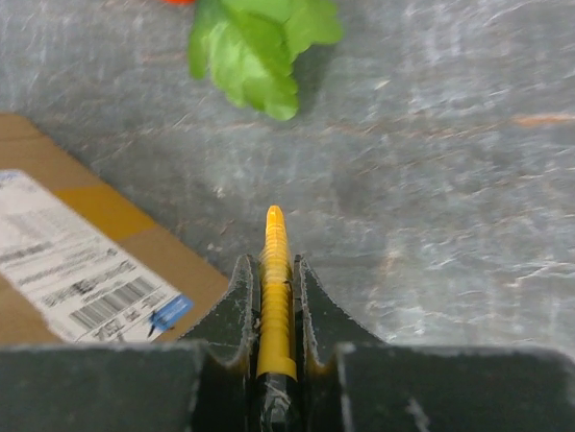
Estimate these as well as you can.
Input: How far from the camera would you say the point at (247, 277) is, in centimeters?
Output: Roughly 12.1 cm.
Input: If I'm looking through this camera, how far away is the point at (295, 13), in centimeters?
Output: Roughly 20.8 cm.
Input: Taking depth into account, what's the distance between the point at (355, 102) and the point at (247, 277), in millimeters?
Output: Roughly 166 mm.
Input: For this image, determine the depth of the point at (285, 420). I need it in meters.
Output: Roughly 0.081 m.
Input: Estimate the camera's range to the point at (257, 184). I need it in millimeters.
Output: Roughly 267 mm.
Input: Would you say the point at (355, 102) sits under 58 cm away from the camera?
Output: Yes.
